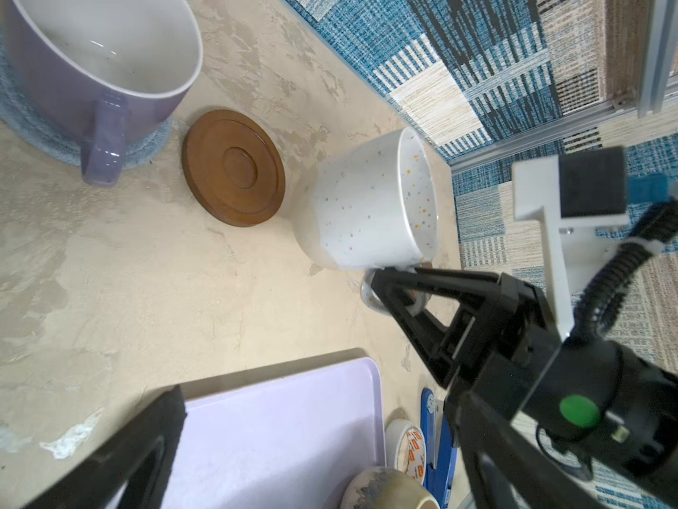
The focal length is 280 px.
**Question:** Of the bare wooden coaster at pixel (234, 168) and the speckled white cup, which do my fingertips lie closer to?
A. the speckled white cup B. the bare wooden coaster
**Answer:** A

**Question:** What movement along the gripper's own three axes takes its tips to the grey-blue crocheted coaster at pixel (17, 119)?
A. 18.6 centimeters to the left; 7.5 centimeters down; 13.2 centimeters forward B. 18.6 centimeters to the right; 7.5 centimeters up; 13.2 centimeters forward C. 18.6 centimeters to the right; 7.5 centimeters down; 13.2 centimeters forward D. 18.6 centimeters to the left; 7.5 centimeters up; 13.2 centimeters forward
**Answer:** D

